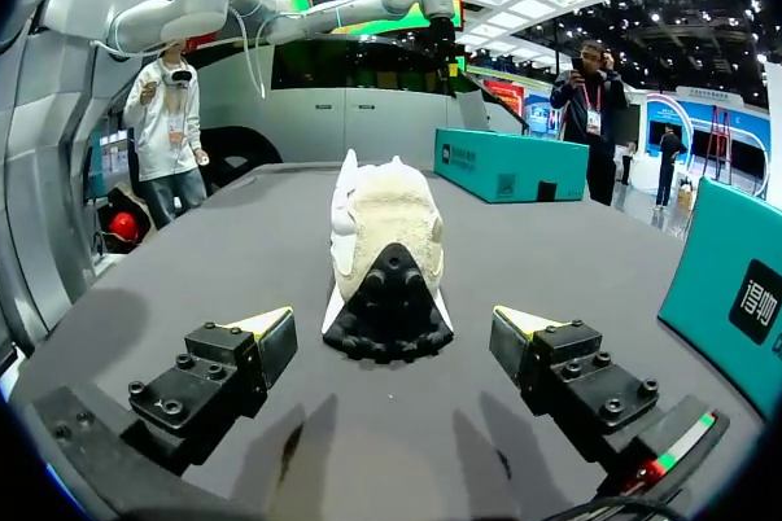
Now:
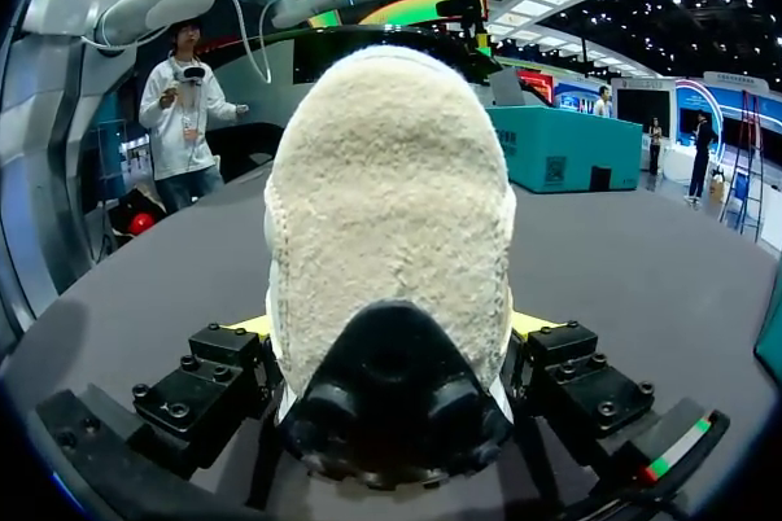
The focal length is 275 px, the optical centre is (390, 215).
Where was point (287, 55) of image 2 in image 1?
[266, 61]
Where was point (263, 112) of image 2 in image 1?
[241, 116]
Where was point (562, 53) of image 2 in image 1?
[535, 65]
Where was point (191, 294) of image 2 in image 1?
[235, 275]
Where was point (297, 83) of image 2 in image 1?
[275, 89]
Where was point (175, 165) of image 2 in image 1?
[161, 166]
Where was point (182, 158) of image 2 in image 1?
[167, 160]
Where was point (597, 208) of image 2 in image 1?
[544, 217]
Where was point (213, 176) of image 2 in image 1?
[195, 179]
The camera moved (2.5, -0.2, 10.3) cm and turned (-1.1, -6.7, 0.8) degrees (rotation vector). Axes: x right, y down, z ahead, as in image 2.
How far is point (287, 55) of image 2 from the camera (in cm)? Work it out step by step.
Same point in image 1: (266, 61)
Lens distortion: too large to triangulate
Estimated depth ≈ 221.7 cm
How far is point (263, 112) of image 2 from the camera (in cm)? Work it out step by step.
Same point in image 1: (241, 116)
Lens distortion: too large to triangulate
Estimated depth ≈ 237.5 cm
